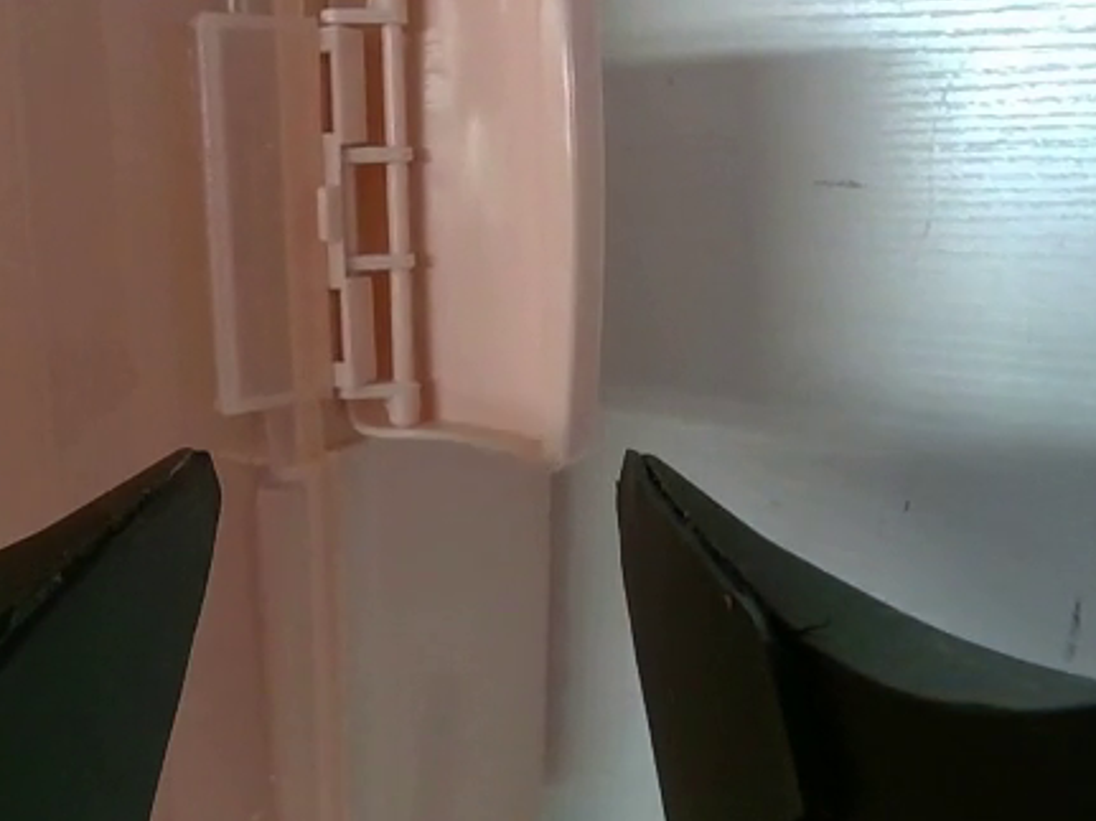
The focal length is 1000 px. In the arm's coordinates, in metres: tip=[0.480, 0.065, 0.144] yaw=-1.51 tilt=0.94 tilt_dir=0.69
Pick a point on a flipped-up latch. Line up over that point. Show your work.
Flipped-up latch: pixel (484, 196)
Going straight down, the gripper lands at: (529, 438)
Error right in the picture ≈ -0.009 m
Error up in the picture ≈ 0.041 m
Picture right, in the arm's axes = (cos(yaw), sin(yaw)) = (cos(-1.51), sin(-1.51)) = (0.061, -0.998)
Picture up, in the arm's axes = (-sin(yaw), cos(yaw)) = (0.998, 0.061)
Move = error right · picture right + error up · picture up = -0.009 · (0.061, -0.998) + 0.041 · (0.998, 0.061) = (0.040, 0.011) m
Target = tip + move = (0.480, 0.065) + (0.040, 0.011) = (0.520, 0.076) m
Length of the move = √(0.040² + 0.011²) = 0.041 m
Lined up to begin with (within 0.02 m)? 0.041 ≥ 0.02, so no
